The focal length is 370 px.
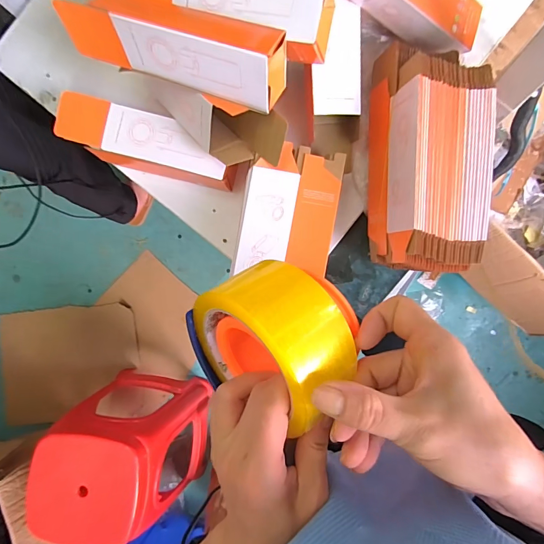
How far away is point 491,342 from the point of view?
1.164 m

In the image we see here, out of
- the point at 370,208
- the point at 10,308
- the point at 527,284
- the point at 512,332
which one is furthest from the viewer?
the point at 10,308

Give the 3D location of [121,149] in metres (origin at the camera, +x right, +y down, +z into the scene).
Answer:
(-0.201, -0.166, 0.523)

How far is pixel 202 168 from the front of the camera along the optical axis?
50.4 centimetres

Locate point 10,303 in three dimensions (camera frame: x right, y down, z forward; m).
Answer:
(-0.951, 0.119, 1.436)

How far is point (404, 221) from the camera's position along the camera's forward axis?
0.428m

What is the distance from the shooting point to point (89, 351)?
1.426 metres

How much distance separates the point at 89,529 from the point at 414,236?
1.016m

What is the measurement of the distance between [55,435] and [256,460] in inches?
37.11

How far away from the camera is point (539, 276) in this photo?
74.9 centimetres

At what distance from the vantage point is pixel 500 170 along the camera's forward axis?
0.543m

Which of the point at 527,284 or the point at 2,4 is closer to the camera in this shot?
the point at 2,4

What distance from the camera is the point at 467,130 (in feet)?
1.352

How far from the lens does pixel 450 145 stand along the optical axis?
413 millimetres

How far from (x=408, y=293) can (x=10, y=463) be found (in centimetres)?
126.4

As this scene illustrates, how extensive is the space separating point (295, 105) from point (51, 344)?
4.300 ft

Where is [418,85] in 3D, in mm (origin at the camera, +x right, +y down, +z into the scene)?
(167, -210, 405)

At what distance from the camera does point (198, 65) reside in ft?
1.324

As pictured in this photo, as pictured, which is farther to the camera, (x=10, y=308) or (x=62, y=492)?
(x=10, y=308)

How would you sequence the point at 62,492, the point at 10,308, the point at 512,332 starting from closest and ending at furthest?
the point at 62,492
the point at 512,332
the point at 10,308

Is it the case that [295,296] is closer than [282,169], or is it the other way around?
[295,296]

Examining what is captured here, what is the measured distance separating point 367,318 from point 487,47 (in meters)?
0.527

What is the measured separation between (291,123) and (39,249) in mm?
1201
